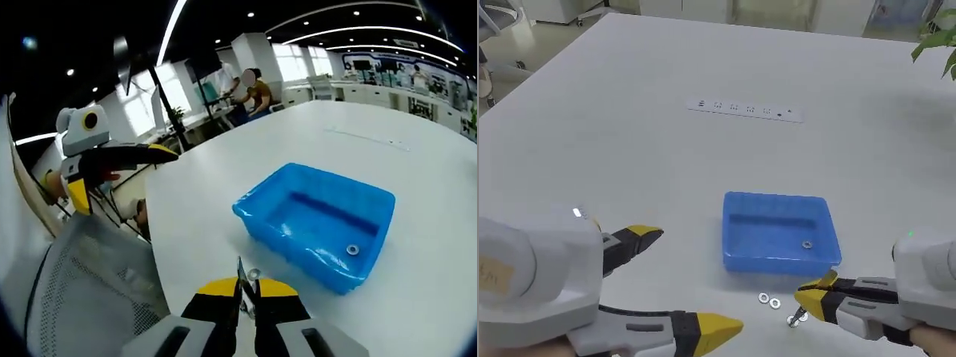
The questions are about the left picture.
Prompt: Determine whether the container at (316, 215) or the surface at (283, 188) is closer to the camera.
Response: The container at (316, 215) is nearer the lens.

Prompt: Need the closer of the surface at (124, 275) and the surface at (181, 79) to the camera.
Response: The surface at (124, 275) is the nearer one.

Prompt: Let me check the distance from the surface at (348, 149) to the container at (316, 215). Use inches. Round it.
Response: About 9 inches, straight-line.

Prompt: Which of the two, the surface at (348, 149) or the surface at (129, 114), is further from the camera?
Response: I'd go with the surface at (129, 114).

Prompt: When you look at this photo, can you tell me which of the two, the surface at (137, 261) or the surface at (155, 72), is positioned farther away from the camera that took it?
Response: It's the surface at (155, 72).

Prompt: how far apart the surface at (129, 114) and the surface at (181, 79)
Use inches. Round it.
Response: Straight line: 59 inches.

